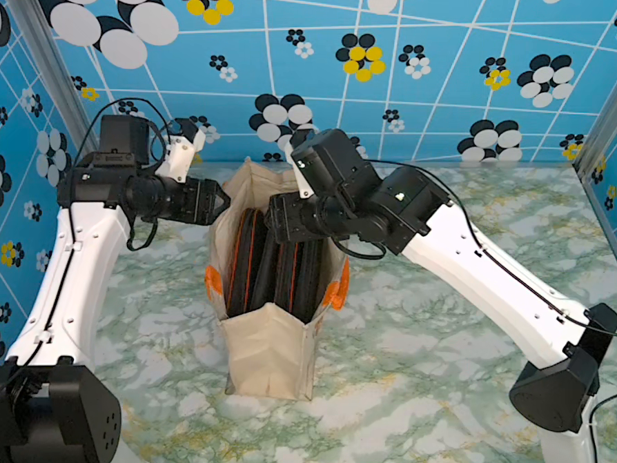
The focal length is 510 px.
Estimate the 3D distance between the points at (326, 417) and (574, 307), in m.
0.502
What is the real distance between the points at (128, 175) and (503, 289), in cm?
42.0
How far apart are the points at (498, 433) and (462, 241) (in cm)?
50.2
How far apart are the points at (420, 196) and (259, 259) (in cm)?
40.3
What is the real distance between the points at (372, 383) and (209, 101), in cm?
68.9
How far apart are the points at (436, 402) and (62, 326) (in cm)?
64.9
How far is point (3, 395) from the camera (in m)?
0.418
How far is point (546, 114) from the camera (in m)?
1.150
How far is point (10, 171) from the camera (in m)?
0.917
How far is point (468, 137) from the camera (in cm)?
121.9
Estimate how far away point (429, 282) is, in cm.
102.7
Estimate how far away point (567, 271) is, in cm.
103.5
